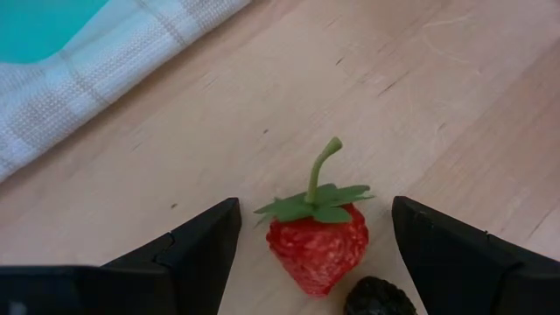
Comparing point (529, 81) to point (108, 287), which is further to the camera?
point (529, 81)

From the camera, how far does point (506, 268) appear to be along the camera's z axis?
0.056m

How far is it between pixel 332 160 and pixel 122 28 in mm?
104

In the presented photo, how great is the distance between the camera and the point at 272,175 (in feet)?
0.374

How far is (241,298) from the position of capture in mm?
104

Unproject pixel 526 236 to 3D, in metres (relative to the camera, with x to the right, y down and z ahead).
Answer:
(0.099, 0.031, 0.114)

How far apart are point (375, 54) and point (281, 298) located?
11.0cm

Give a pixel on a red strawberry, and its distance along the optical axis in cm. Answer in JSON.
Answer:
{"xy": [317, 249], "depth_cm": 8.4}

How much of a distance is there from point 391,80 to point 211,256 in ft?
0.340

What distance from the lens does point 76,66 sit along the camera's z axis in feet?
0.368

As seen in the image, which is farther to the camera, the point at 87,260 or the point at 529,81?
the point at 529,81

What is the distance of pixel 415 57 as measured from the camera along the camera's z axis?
0.421ft

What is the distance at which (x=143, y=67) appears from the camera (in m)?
0.112

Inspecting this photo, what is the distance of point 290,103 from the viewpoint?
0.396ft

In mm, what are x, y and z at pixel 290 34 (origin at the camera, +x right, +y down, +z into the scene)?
(3, -57, 128)

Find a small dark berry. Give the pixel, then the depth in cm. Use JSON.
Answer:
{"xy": [381, 300], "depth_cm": 9.4}

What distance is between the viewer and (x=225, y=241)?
8.8 centimetres

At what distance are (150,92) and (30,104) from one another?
4.4 centimetres

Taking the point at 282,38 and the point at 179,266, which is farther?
the point at 282,38
